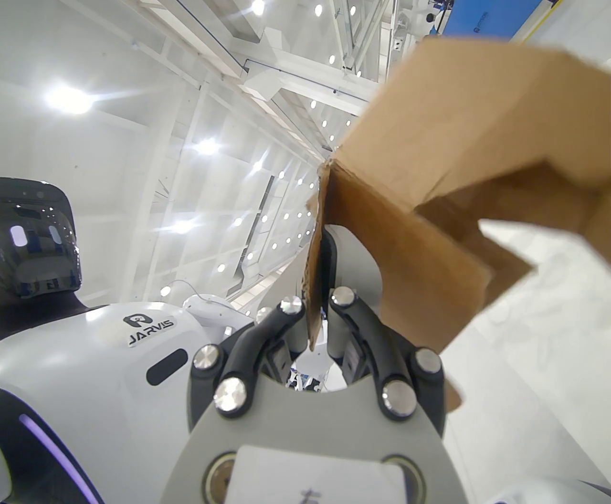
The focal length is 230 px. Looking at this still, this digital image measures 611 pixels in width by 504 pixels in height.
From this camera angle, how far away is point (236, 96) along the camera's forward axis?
4.215 metres

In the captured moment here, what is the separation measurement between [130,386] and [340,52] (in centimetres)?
691.0

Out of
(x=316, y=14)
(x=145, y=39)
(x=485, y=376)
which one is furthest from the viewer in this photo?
(x=316, y=14)

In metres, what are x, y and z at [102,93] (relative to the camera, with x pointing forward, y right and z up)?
(2.710, -2.737, 1.953)

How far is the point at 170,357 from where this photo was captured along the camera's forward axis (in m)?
0.309

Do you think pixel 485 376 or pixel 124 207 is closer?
pixel 485 376

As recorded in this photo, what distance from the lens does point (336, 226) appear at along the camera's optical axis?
12.3 cm

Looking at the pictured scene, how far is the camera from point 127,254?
3774 millimetres

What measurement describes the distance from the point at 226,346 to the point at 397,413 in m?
0.057

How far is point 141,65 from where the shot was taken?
289.2cm

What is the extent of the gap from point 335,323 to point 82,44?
4220mm

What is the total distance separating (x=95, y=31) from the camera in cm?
234.5

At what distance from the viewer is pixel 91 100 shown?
265.2cm

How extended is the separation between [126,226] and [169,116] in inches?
75.34

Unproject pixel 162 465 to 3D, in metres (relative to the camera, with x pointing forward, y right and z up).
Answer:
(0.232, -0.168, -0.242)

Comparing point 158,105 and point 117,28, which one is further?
point 158,105

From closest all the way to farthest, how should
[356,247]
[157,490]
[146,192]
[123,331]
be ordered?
[356,247] → [157,490] → [123,331] → [146,192]

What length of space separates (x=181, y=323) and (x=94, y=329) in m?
0.111

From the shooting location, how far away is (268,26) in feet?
12.624

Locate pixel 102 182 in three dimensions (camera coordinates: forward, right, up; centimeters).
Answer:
(314.6, -307.3, 90.3)

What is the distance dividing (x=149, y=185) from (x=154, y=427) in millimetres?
4319

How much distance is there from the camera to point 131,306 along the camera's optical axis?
339mm

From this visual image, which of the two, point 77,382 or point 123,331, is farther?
point 123,331
